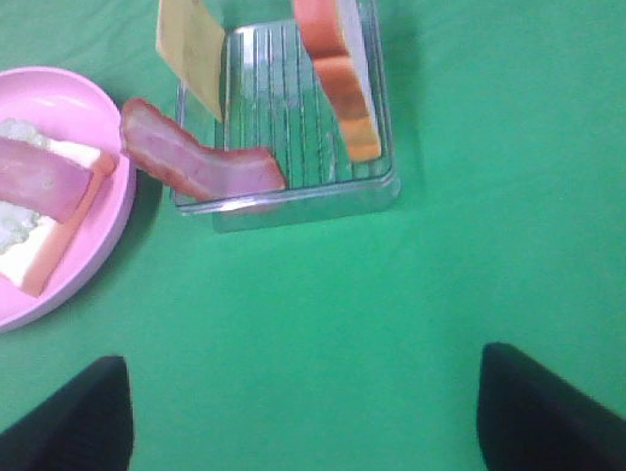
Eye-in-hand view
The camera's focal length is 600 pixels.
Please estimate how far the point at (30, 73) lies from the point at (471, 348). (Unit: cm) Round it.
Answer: ~36 centimetres.
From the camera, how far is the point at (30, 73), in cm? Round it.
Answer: ~45 centimetres.
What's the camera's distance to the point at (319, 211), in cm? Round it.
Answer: ~37 centimetres.
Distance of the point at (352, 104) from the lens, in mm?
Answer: ~337 millimetres.
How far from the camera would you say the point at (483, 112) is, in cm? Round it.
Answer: ~38 centimetres.
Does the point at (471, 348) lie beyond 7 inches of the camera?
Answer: Yes.
